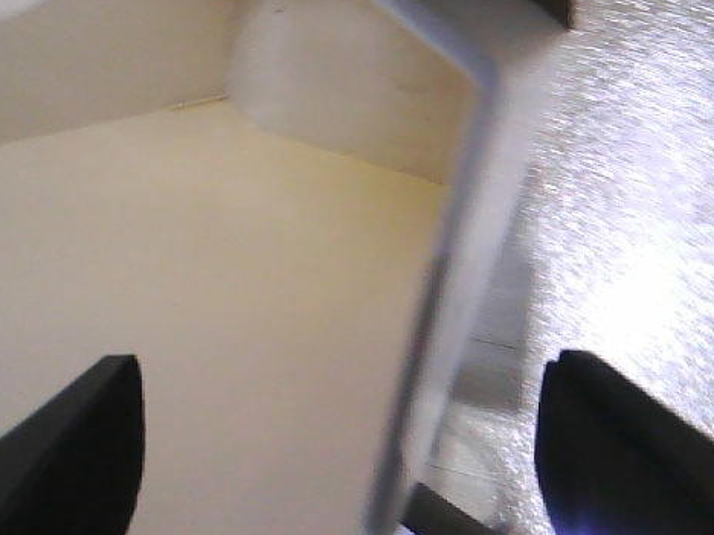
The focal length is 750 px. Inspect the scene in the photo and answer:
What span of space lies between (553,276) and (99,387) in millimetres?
522

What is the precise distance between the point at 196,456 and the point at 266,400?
4.2cm

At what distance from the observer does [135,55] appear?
19.47 inches

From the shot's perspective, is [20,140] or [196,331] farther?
[20,140]

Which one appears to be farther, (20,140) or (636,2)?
(636,2)

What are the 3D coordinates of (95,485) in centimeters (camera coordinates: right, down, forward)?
(-3.7, 3.1, 10.9)

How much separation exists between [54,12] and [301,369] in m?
0.24

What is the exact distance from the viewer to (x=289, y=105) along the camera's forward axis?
1.976ft

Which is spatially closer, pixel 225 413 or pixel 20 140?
pixel 225 413

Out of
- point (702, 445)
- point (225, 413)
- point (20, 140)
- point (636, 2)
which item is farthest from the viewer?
point (636, 2)

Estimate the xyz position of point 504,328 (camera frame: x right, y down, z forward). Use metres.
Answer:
(0.119, 0.049, 0.620)

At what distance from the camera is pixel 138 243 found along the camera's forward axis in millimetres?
384

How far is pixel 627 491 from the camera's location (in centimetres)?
10.0

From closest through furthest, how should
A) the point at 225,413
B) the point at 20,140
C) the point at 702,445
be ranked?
the point at 702,445, the point at 225,413, the point at 20,140

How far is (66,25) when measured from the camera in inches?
16.50

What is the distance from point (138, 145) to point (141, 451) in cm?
38.7

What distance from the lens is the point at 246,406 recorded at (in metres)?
0.30

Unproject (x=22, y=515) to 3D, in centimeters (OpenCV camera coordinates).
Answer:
(-3.7, 2.7, 8.5)

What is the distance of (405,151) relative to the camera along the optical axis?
23.07 inches

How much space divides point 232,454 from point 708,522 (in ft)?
0.69

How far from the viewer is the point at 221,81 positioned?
2.014 ft

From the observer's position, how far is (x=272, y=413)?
0.30 metres

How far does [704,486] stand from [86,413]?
0.08 m
